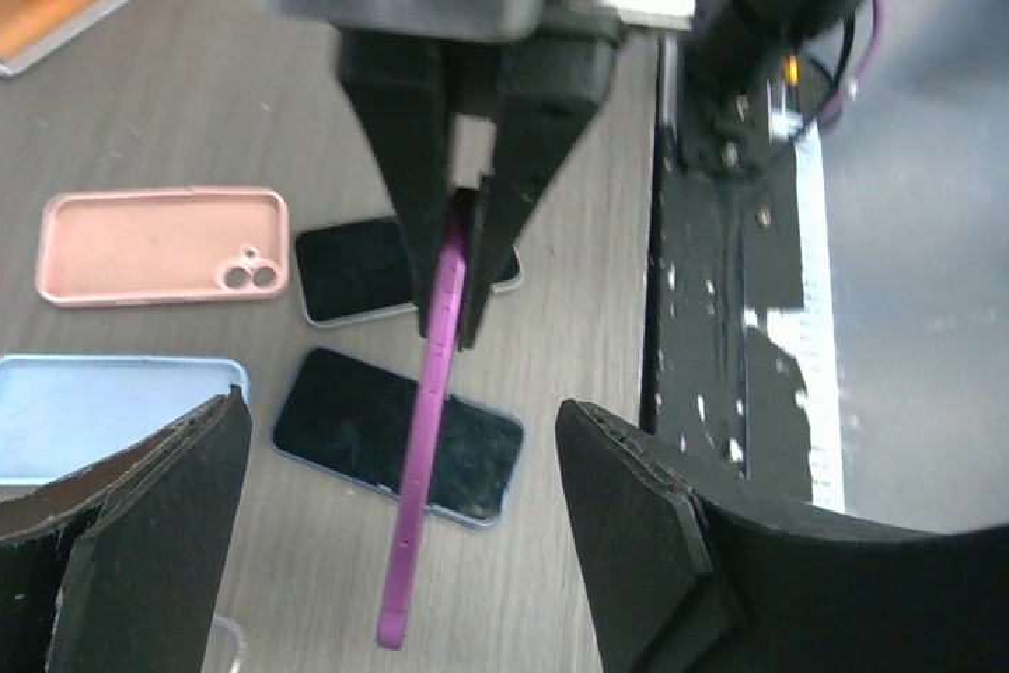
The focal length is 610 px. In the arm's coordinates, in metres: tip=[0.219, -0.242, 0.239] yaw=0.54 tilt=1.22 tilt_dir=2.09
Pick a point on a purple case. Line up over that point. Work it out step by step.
Purple case: pixel (450, 272)
Going straight down, the gripper lands at: (400, 437)
Error right in the picture ~ 0.014 m
Error up in the picture ~ 0.047 m
Picture right, in the arm's axes = (cos(yaw), sin(yaw)) = (cos(0.54), sin(0.54)) = (0.858, 0.514)
Picture up, in the arm's axes = (-sin(yaw), cos(yaw)) = (-0.514, 0.858)
Move = error right * picture right + error up * picture up = 0.014 * (0.858, 0.514) + 0.047 * (-0.514, 0.858) = (-0.012, 0.048) m
Target = tip + move = (0.219, -0.242) + (-0.012, 0.048) = (0.207, -0.194) m
Length of the move = sqrt((-0.012)**2 + 0.048**2) = 0.049 m
Lined up to begin with (within 0.02 m)? 0.049 >= 0.02, so no
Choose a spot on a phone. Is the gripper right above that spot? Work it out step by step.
Phone: pixel (351, 255)
Going straight down, the gripper lands at: (400, 437)
Error right in the picture ~ -0.025 m
Error up in the picture ~ 0.154 m
Picture right, in the arm's axes = (cos(yaw), sin(yaw)) = (cos(0.54), sin(0.54)) = (0.858, 0.514)
Picture up, in the arm's axes = (-sin(yaw), cos(yaw)) = (-0.514, 0.858)
Move = error right * picture right + error up * picture up = -0.025 * (0.858, 0.514) + 0.154 * (-0.514, 0.858) = (-0.101, 0.119) m
Target = tip + move = (0.219, -0.242) + (-0.101, 0.119) = (0.118, -0.123) m
Length of the move = sqrt((-0.101)**2 + 0.119**2) = 0.156 m
Lined up (within 0.02 m)? 0.156 >= 0.02, so no
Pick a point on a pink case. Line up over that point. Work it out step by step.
Pink case: pixel (153, 246)
Going straight down, the gripper lands at: (400, 437)
Error right in the picture ~ -0.154 m
Error up in the picture ~ 0.157 m
Picture right, in the arm's axes = (cos(yaw), sin(yaw)) = (cos(0.54), sin(0.54)) = (0.858, 0.514)
Picture up, in the arm's axes = (-sin(yaw), cos(yaw)) = (-0.514, 0.858)
Move = error right * picture right + error up * picture up = -0.154 * (0.858, 0.514) + 0.157 * (-0.514, 0.858) = (-0.213, 0.056) m
Target = tip + move = (0.219, -0.242) + (-0.213, 0.056) = (0.006, -0.186) m
Length of the move = sqrt((-0.213)**2 + 0.056**2) = 0.220 m
Lined up to begin with (within 0.02 m)? 0.220 >= 0.02, so no
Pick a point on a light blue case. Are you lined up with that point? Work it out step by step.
Light blue case: pixel (70, 407)
Going straight down, the gripper lands at: (400, 437)
Error right in the picture ~ -0.189 m
Error up in the picture ~ 0.049 m
Picture right, in the arm's axes = (cos(yaw), sin(yaw)) = (cos(0.54), sin(0.54)) = (0.858, 0.514)
Picture up, in the arm's axes = (-sin(yaw), cos(yaw)) = (-0.514, 0.858)
Move = error right * picture right + error up * picture up = -0.189 * (0.858, 0.514) + 0.049 * (-0.514, 0.858) = (-0.187, -0.055) m
Target = tip + move = (0.219, -0.242) + (-0.187, -0.055) = (0.032, -0.297) m
Length of the move = sqrt((-0.187)**2 + (-0.055)**2) = 0.195 m
Lined up (within 0.02 m)? 0.195 >= 0.02, so no
